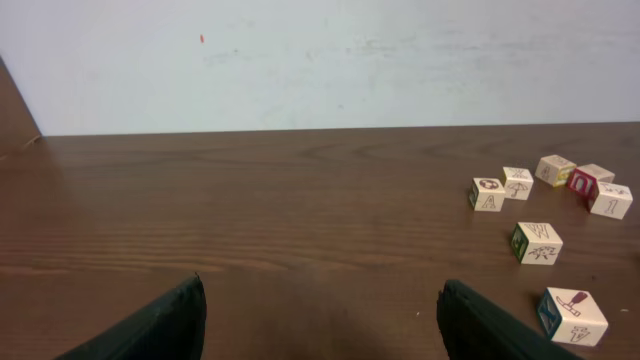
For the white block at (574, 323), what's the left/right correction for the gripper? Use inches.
7.3 in right
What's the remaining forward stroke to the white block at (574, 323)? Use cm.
About 9.5 cm
